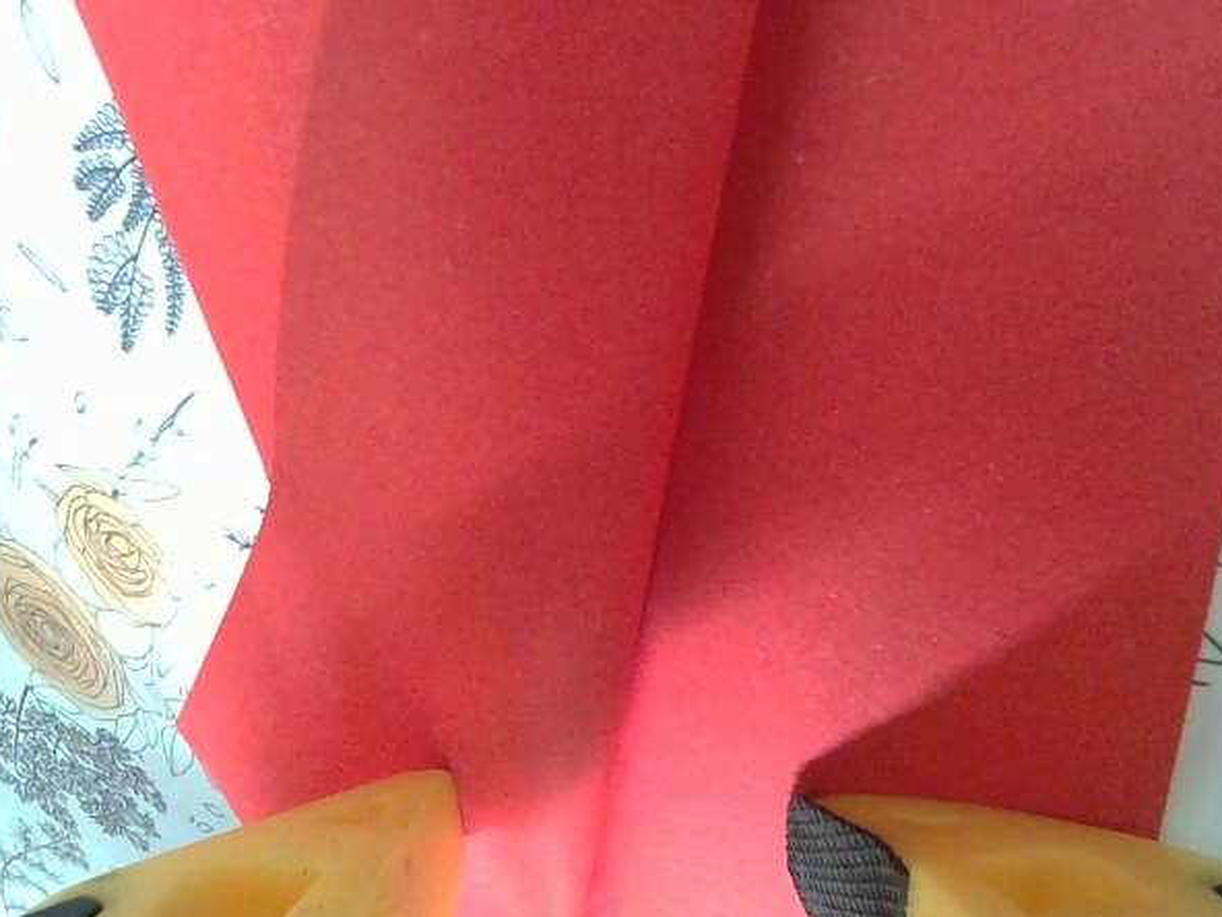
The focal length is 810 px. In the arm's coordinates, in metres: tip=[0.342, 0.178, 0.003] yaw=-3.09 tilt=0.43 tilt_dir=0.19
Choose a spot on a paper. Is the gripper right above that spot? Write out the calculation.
Paper: at (702, 412)
Going straight down, the gripper lands at: (662, 791)
Offset right in the image ≈ 0.003 m
Offset up in the image ≈ 0.048 m
Image right, in the arm's axes = (cos(yaw), sin(yaw)) = (cos(-3.09), sin(-3.09)) = (-0.999, -0.052)
Image up, in the arm's axes = (-sin(yaw), cos(yaw)) = (0.052, -0.999)
Move = offset right × image right + offset up × image up = 0.003 × (-0.999, -0.052) + 0.048 × (0.052, -0.999) = (-0.001, -0.048) m
Target = tip + move = (0.342, 0.178) + (-0.001, -0.048) = (0.341, 0.130) m
Length of the move = √((-0.001)² + (-0.048)²) = 0.048 m
Lined up (within 0.02 m)? 0.048 ≥ 0.02, so no
